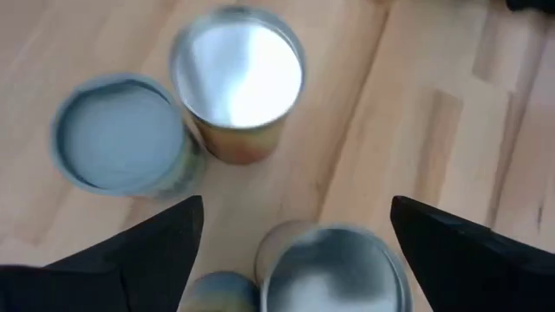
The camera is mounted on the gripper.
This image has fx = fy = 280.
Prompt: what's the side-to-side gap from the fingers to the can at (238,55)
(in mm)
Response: left 29

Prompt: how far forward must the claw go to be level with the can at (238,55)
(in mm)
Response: 48

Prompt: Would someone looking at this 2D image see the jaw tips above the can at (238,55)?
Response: no

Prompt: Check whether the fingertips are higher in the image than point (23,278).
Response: yes

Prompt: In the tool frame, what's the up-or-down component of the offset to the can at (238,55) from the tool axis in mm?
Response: up 54

